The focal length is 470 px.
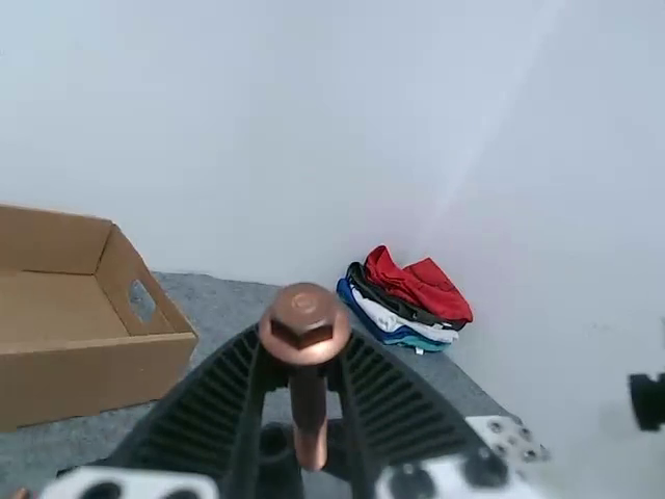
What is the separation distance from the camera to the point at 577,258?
0.647 meters

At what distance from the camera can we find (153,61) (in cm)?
46.8

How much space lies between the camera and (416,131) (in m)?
0.704

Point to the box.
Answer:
(62,344)

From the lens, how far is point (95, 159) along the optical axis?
0.497 meters

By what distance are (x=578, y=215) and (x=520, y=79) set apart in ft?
0.773

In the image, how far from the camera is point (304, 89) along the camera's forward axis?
0.572m

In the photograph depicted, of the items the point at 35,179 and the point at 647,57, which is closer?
the point at 35,179

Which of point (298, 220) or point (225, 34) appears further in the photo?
point (298, 220)

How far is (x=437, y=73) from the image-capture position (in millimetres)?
659

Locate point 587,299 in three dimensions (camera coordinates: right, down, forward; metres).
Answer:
(0.353, 0.074, 0.632)

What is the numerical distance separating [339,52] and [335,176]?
0.567 feet

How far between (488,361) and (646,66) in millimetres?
455

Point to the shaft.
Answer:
(309, 417)

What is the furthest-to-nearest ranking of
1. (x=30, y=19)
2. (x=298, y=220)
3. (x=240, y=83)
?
(x=298, y=220), (x=240, y=83), (x=30, y=19)

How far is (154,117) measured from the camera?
0.506 metres

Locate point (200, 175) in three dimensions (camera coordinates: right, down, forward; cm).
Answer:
(-14.9, -8.4, 57.1)

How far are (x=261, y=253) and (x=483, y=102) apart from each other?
0.417m

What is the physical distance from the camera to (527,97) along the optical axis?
0.727 m
